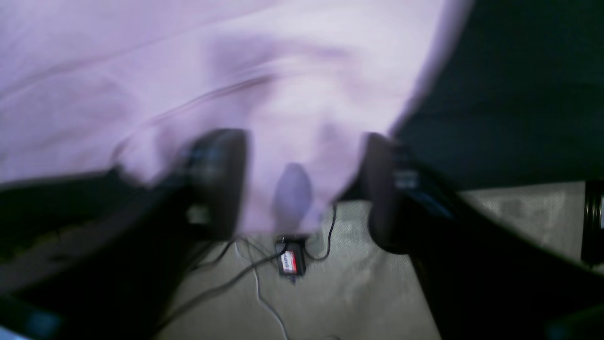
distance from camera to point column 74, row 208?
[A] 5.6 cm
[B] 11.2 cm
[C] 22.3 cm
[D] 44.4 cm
C

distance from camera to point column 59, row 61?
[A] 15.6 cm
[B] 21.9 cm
B

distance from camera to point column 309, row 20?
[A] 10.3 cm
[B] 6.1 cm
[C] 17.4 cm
C

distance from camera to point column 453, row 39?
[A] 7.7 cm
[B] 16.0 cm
B

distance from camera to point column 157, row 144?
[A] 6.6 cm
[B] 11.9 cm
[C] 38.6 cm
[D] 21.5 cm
D

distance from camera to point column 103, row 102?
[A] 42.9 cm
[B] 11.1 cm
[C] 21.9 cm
C

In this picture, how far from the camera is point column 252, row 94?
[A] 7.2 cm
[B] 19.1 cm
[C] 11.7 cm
B

